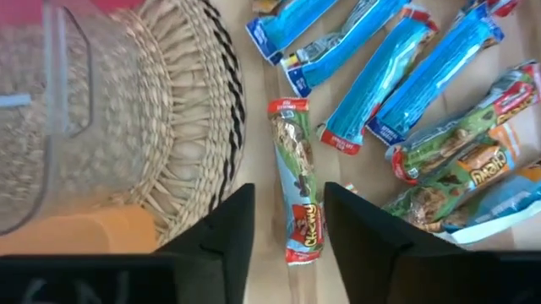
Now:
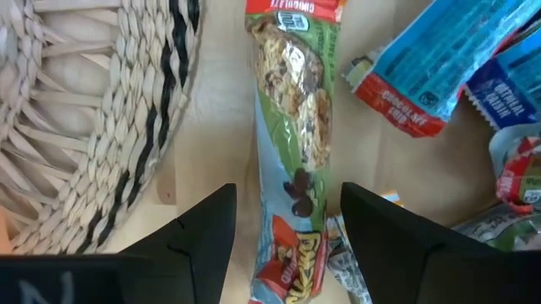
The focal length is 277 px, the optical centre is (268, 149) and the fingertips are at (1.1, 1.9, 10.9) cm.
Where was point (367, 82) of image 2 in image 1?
[324, 134]
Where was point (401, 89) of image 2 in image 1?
[338, 134]
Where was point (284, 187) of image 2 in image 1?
[294, 184]
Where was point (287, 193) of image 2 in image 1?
[296, 186]
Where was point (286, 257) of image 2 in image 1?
[302, 224]
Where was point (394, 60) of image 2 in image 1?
[333, 122]
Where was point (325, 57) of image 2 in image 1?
[304, 126]
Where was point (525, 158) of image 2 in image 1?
[397, 154]
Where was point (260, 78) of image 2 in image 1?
[277, 138]
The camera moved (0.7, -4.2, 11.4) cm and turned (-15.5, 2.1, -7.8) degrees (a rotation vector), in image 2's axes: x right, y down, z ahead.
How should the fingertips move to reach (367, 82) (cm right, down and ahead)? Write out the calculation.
Match in image 1: (324, 134)
Lens distortion: small
Without the rotation = (324, 134) rotated by (15.5, -2.1, 7.8) degrees = (323, 64)
Disparity in x = 323 - 367 = -44 px
Pixels from centre = 323 - 268 = 55 px
Depth = (focal length * move right - pixels from centre * move ahead) / disparity = (277 * 0.7 - 55 * 11.4) / (-44) = (193.9 - 627) / (-44) = -433.1 / (-44) = 9.8 cm
Right of the camera = (x - centre x) * depth / focal length = (367 - 268) * 9.8 / 277 = 3.5 cm
Down from the camera = (y - centre y) * depth / focal length = (82 - 149) * 9.8 / 277 = -2.4 cm
Offset = (right, down, depth) - fingertips = (3.5, -2.4, 9.8) - (1.1, 1.9, 10.9) = (2.4, -4.3, -1.1) cm
Between the fingers? no
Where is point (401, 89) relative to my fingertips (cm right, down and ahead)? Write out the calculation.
Match in image 1: (338, 134)
Lens distortion: small
Without the rotation = (338, 134) rotated by (15.5, -2.1, 7.8) degrees = (337, 66)
Disparity in x = 337 - 401 = -64 px
Pixels from centre = 337 - 268 = 69 px
Depth = (focal length * move right - pixels from centre * move ahead) / disparity = (277 * 0.7 - 69 * 11.4) / (-64) = (193.9 - 786.6) / (-64) = -592.7 / (-64) = 9.3 cm
Right of the camera = (x - centre x) * depth / focal length = (401 - 268) * 9.3 / 277 = 4.5 cm
Down from the camera = (y - centre y) * depth / focal length = (89 - 149) * 9.3 / 277 = -2.0 cm
Offset = (right, down, depth) - fingertips = (4.5, -2.0, 9.3) - (1.1, 1.9, 10.9) = (3.4, -3.9, -1.6) cm
Between the fingers? no
